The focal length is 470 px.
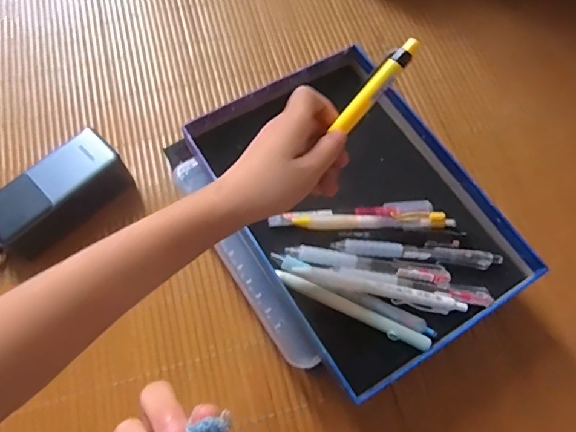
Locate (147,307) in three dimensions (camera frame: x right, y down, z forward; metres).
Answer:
(-0.129, 0.084, 0.427)

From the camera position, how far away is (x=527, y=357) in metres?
0.417

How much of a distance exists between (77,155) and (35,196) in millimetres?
52

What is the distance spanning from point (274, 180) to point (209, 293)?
0.644 feet

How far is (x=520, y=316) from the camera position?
17.04 inches

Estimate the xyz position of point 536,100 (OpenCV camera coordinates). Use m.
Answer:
(0.285, -0.133, 0.533)

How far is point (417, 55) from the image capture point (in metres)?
0.550

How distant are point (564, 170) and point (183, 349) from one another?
0.429 meters

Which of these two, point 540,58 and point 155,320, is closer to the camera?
point 155,320

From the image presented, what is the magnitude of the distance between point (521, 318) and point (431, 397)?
11.5 cm

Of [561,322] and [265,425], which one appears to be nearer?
[265,425]

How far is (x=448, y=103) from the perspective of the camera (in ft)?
1.733

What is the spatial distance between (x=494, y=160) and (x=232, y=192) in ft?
1.119

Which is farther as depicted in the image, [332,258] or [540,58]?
[540,58]

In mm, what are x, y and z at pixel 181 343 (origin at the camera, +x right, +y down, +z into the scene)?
(-96, 114, 417)

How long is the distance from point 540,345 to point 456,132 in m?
0.231

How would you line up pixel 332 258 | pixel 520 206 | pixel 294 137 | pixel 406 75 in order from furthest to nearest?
pixel 406 75, pixel 520 206, pixel 332 258, pixel 294 137

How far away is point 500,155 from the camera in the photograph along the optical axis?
49.9 cm

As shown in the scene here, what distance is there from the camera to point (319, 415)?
1.287ft

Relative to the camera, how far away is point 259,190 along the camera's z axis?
27.2 cm

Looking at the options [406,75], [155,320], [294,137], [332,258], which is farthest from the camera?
[406,75]

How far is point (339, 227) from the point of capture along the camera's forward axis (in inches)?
15.24

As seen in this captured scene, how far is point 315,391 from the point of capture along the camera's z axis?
39.6 cm
